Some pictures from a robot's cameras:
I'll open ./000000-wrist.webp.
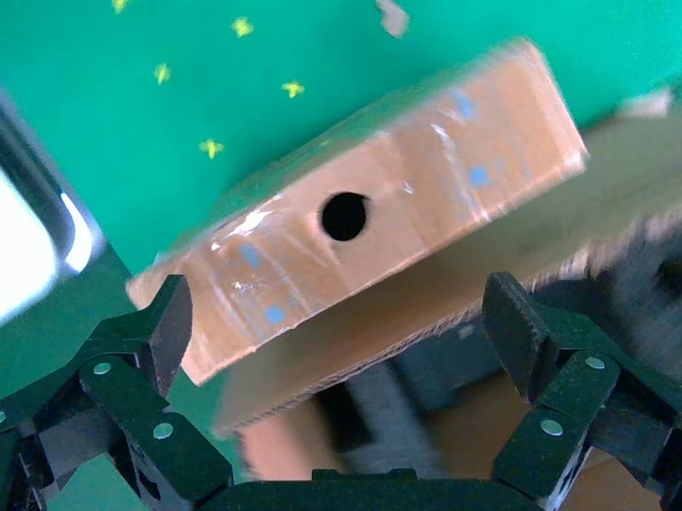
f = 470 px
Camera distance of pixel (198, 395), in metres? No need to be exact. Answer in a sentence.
It's 0.48m away.
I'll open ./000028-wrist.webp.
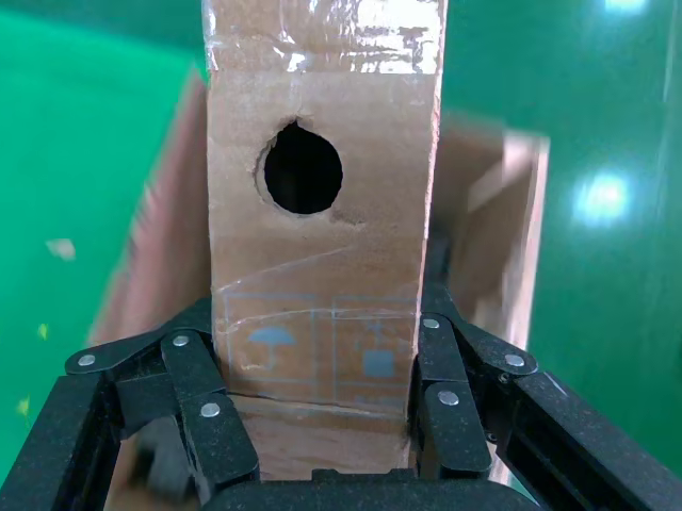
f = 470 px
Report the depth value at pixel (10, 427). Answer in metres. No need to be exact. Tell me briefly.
Approximately 0.48m.
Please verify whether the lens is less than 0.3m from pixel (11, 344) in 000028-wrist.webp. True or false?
false
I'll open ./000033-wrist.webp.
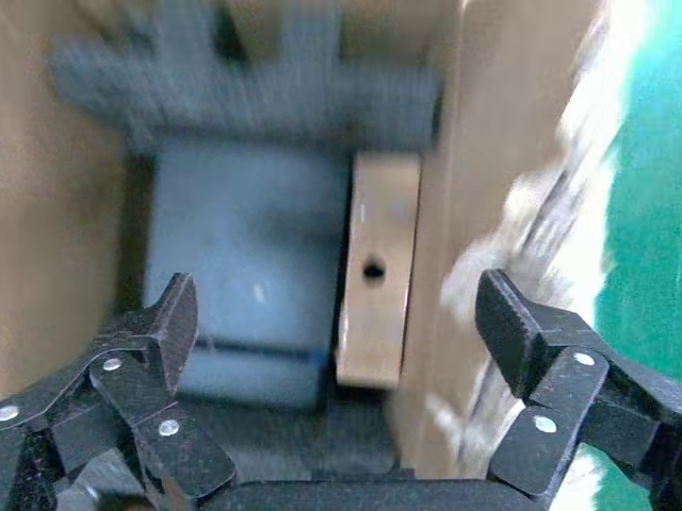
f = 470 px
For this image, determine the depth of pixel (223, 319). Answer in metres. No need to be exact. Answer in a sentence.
It's 0.45m away.
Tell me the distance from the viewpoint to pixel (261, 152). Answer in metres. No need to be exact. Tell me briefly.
Around 0.44m.
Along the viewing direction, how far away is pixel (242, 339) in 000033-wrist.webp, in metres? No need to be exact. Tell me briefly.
0.45m, roughly.
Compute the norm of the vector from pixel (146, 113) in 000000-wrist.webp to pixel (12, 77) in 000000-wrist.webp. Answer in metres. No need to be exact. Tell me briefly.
Roughly 0.11m.
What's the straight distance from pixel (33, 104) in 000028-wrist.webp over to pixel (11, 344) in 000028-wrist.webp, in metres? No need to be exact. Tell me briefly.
Roughly 0.27m in a straight line.
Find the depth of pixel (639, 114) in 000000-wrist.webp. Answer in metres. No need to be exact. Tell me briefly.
0.39m.
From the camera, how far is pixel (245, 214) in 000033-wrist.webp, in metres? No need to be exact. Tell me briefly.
0.45m, roughly.
